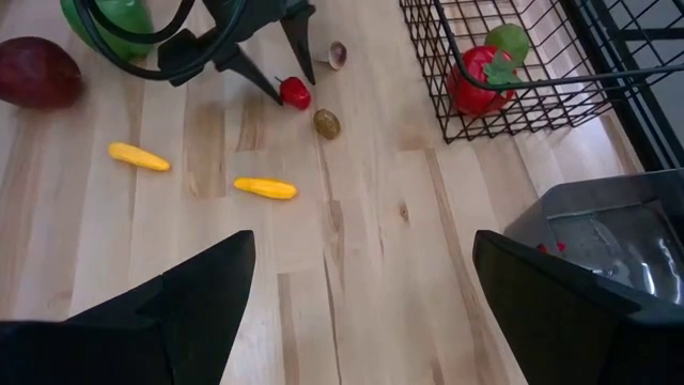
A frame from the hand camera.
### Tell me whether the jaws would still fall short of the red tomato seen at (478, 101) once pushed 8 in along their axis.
yes

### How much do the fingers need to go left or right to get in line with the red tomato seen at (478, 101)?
12.7 cm right

